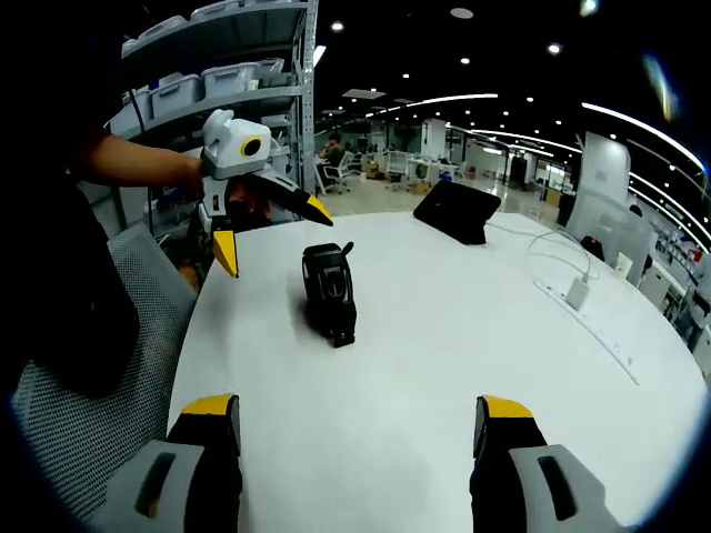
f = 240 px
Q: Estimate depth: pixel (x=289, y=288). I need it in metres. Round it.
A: 0.34 metres
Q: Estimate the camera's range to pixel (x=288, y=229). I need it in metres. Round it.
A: 0.56 metres
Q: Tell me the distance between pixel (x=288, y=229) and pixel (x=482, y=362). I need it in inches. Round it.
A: 20 inches
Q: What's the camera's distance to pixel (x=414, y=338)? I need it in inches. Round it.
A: 10 inches
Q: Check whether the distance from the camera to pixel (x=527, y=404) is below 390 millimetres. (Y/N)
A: Y
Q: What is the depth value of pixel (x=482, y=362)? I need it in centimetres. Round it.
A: 22 centimetres
